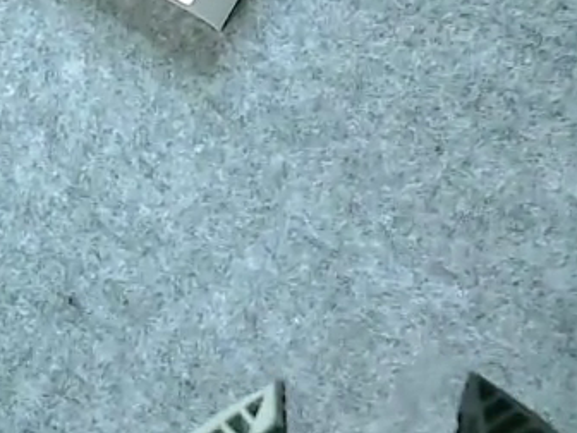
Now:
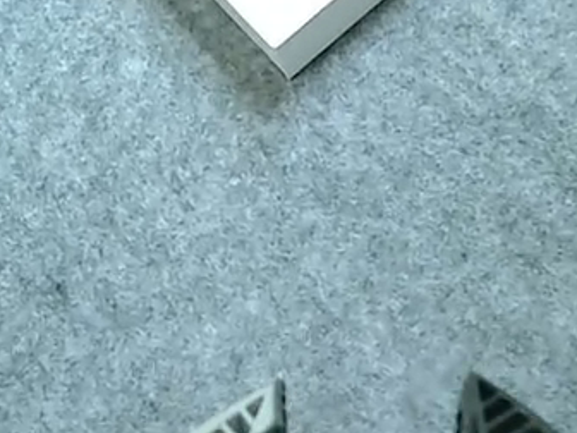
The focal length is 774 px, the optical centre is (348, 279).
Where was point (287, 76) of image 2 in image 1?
[217, 28]
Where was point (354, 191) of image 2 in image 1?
[314, 120]
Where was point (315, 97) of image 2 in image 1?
[249, 39]
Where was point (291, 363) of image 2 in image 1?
[303, 306]
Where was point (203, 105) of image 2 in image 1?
[147, 84]
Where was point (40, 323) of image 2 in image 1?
[65, 339]
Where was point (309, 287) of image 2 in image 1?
[299, 228]
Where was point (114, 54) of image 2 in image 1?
[51, 62]
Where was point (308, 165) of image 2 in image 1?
[262, 109]
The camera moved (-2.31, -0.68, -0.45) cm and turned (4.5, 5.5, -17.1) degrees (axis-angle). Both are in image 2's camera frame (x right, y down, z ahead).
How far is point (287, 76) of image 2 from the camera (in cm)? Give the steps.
Match in image 1: (217, 28)
Lens distortion: small
Corrected for the turn = (217, 28) rotated by (-4.5, -5.5, 17.1) degrees = (215, 52)
Shift in x = 215 − 287 = -72 px
Pixels from centre = 215 − 348 = -133 px
Depth = (focal length × move right − pixels from centre × move ahead) ÷ shift = (774 × (-2.31) − (-133) × (-0.45)) ÷ (-72) = (-1787.94 − 59.85) ÷ (-72) = -1847.79 ÷ (-72) = 25.7 cm
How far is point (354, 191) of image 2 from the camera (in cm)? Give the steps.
Match in image 1: (314, 120)
Lens distortion: small
Corrected for the turn = (314, 120) rotated by (-4.5, -5.5, 17.1) degrees = (280, 167)
Shift in x = 280 − 354 = -74 px
Pixels from centre = 280 − 348 = -68 px
Depth = (focal length × move right − pixels from centre × move ahead) ÷ shift = (774 × (-2.31) − (-68) × (-0.45)) ÷ (-74) = (-1787.94 − 30.6) ÷ (-74) = -1818.54 ÷ (-74) = 24.6 cm
